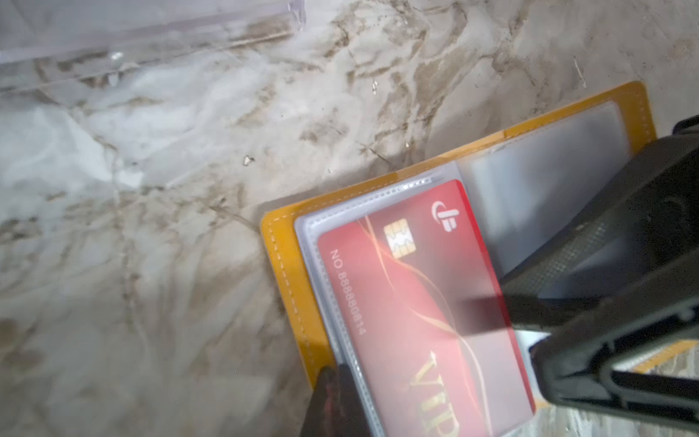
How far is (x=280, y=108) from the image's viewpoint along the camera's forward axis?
0.11m

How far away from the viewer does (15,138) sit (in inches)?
3.12

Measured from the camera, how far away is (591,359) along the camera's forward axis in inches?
2.94

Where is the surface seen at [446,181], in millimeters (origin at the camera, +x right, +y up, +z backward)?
(34, 12, -106)

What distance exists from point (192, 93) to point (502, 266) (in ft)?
0.42

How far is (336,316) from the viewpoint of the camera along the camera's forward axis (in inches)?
3.60

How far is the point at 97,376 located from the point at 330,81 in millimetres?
122

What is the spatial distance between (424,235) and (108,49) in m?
0.12

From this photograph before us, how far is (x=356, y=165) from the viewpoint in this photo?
0.389 ft

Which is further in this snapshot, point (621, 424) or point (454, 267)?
point (621, 424)

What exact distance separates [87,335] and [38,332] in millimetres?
12

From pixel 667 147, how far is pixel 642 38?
0.18m

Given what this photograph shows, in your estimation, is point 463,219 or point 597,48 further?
point 597,48

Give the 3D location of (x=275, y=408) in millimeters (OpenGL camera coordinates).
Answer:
(-24, -58, -93)

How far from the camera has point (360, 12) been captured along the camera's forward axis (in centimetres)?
13.2

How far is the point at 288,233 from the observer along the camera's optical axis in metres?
0.10

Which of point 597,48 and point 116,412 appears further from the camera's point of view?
point 597,48

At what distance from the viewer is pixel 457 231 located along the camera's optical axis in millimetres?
102

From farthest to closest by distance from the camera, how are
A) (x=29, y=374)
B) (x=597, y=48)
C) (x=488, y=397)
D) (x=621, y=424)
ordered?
1. (x=597, y=48)
2. (x=621, y=424)
3. (x=488, y=397)
4. (x=29, y=374)

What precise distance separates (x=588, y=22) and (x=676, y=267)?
19.7 cm

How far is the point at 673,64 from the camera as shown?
0.23 metres

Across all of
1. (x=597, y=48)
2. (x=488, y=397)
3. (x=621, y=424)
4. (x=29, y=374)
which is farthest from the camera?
(x=597, y=48)

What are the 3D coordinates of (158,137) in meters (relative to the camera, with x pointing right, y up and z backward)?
(-0.064, 0.025, -0.093)
